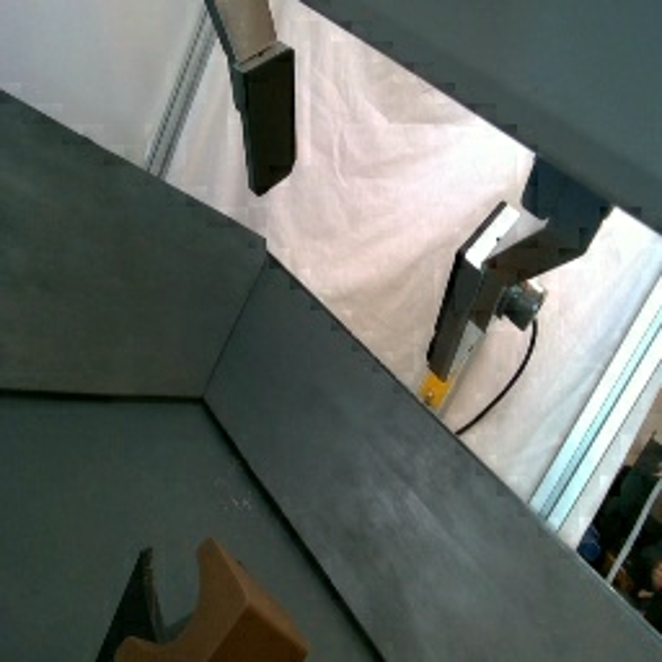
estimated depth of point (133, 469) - 37 centimeters
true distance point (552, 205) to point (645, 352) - 51 centimeters
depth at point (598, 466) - 49 centimeters
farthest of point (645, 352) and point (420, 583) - Point (645, 352)
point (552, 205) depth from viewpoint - 9 centimeters
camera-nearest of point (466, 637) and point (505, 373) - Point (466, 637)
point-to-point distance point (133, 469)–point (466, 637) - 33 centimeters
